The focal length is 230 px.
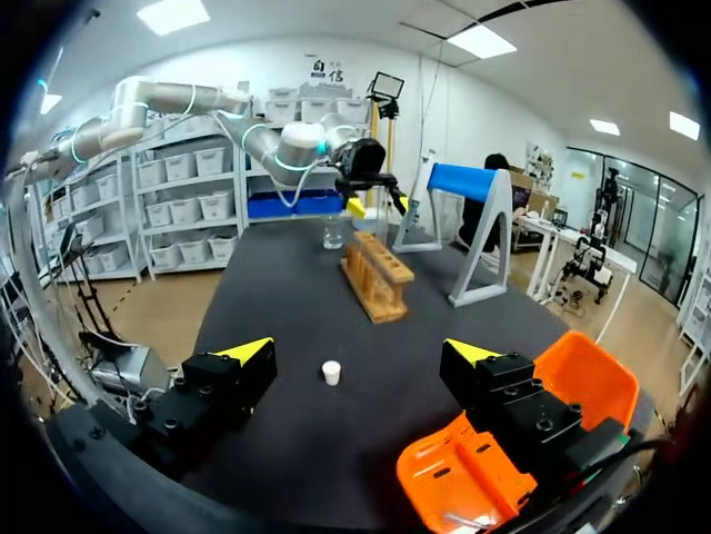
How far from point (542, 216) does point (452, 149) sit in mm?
1729

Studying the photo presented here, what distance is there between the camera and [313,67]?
1.905m

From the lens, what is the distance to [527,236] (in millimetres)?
2904

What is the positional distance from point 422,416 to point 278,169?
1.956ft

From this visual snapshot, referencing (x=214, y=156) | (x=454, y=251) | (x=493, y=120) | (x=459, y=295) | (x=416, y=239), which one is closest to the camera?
(x=459, y=295)

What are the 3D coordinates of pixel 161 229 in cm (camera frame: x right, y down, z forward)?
(-192.3, -29.1, 165.4)

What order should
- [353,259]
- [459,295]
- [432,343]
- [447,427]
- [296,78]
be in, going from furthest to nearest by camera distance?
[296,78] > [353,259] > [459,295] > [432,343] > [447,427]

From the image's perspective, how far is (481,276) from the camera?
551mm

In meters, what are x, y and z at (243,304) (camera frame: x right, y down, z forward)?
(-0.225, 0.086, 0.410)

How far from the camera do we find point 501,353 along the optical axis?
30.2 centimetres

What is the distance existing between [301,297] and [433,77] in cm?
326.4

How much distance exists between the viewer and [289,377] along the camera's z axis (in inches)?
10.61

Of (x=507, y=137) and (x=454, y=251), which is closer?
(x=454, y=251)

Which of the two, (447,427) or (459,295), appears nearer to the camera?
(447,427)

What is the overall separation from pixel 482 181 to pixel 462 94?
128.41 inches

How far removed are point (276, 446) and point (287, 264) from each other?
459mm

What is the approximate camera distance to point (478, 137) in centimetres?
281.2

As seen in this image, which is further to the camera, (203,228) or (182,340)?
(203,228)

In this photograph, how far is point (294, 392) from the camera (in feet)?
0.817

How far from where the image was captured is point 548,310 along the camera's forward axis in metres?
0.393

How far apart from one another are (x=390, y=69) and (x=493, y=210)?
2.821 m

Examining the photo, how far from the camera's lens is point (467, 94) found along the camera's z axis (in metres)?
2.491

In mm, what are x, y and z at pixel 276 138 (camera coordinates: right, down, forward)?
(-239, -345, 575)
